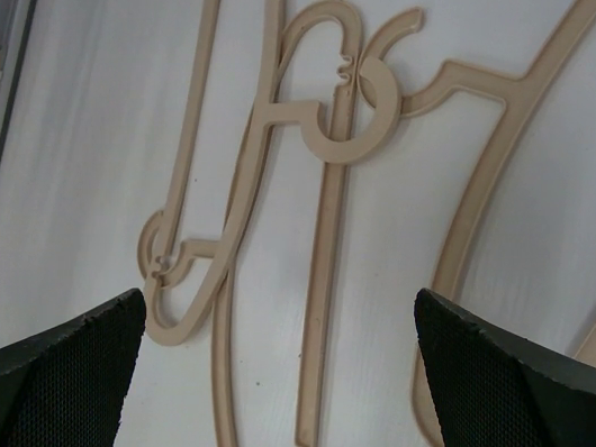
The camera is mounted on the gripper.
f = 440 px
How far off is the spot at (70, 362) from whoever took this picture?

Approximately 3.8 inches.

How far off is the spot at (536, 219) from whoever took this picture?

Approximately 10.0 inches.

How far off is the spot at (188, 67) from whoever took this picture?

Approximately 17.7 inches.

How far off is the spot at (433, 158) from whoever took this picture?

Approximately 11.6 inches.

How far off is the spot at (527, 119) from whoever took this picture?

Approximately 10.4 inches.

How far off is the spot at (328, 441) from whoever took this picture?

Approximately 11.9 inches.

